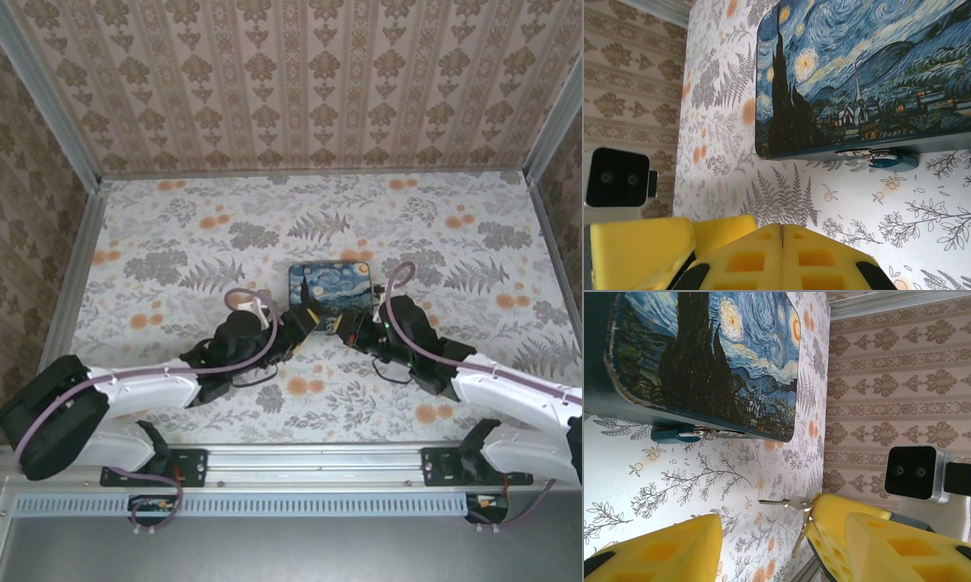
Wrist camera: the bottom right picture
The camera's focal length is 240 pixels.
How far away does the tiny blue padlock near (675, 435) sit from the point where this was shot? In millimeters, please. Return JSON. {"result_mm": 161}
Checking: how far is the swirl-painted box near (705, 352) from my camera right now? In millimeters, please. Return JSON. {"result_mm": 115}
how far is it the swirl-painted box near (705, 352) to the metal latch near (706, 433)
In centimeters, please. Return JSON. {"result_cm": 6.3}
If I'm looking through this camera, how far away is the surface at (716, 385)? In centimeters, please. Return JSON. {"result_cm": 12.3}
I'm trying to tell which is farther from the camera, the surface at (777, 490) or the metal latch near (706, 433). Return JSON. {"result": "surface at (777, 490)"}
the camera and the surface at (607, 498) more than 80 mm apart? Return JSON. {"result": true}
